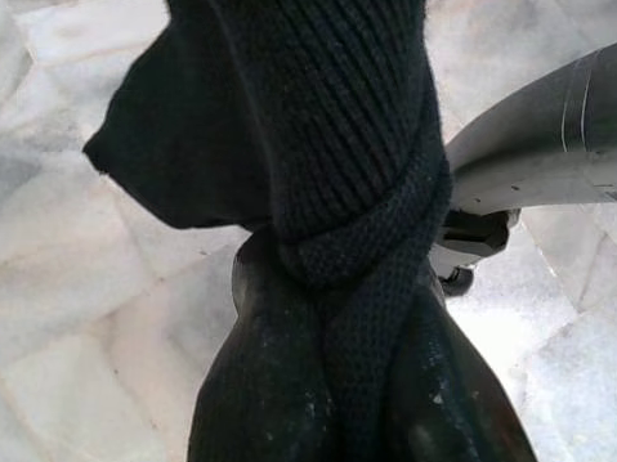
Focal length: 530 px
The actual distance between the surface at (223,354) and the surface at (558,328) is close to 860 millimetres.
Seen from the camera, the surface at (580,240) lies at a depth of 866 millimetres.
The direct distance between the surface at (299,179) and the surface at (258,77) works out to 13 millimetres.
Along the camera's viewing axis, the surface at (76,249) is 800 millimetres out.
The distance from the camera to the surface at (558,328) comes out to 820 millimetres.
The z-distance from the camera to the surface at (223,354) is 68 millimetres.
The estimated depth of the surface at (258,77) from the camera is 62 millimetres.
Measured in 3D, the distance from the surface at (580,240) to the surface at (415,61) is 911 millimetres.
